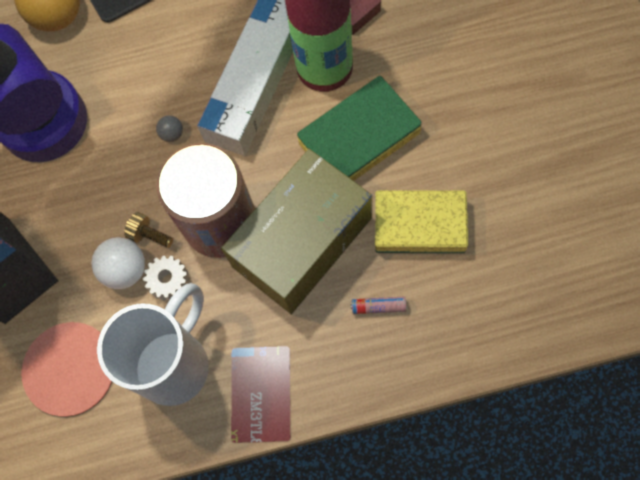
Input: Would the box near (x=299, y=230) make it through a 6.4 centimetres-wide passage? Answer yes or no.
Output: No
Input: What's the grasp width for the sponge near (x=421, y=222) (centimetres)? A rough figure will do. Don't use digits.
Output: Six centimetres
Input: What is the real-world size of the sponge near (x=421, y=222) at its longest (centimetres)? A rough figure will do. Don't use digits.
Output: Nine centimetres
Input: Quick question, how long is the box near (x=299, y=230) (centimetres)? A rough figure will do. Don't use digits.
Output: Thirteen centimetres
